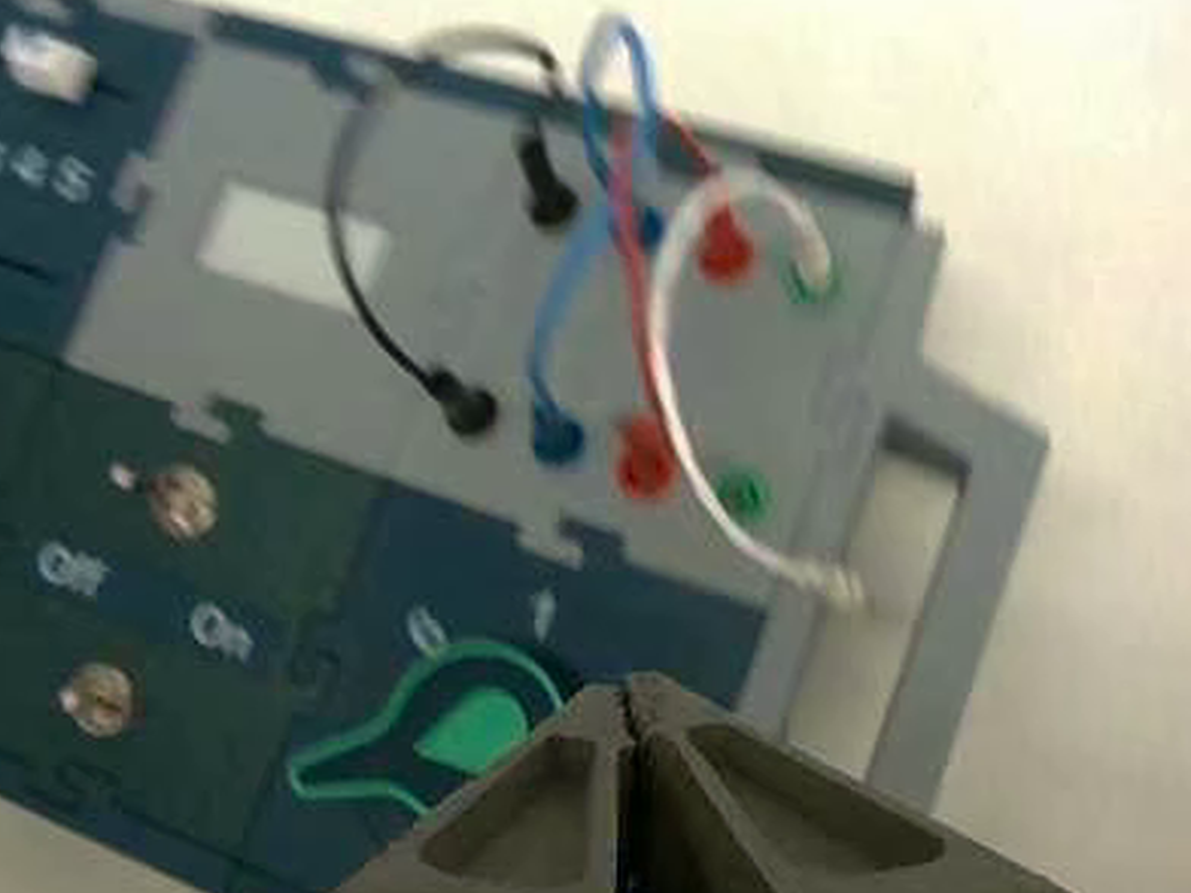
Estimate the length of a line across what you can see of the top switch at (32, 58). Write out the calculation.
True size ≈ 2.5 cm
Edge pixels: (0, 48), (92, 79)
Size in the image = √((92 − 0)² + (79 − 48)²) = 97 px
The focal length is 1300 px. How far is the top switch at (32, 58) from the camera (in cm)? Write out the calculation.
Depth = focal length × true size ÷ size in the image = 1300 × 2.5 ÷ 97 = 33.5 cm
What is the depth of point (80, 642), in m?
0.332
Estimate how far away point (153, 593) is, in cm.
33.1
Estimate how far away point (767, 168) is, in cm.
32.1
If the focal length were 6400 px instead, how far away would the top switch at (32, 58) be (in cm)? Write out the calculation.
Depth = focal length × true size ÷ size in the image = 6400 × 2.5 ÷ 97 = 164.9 cm
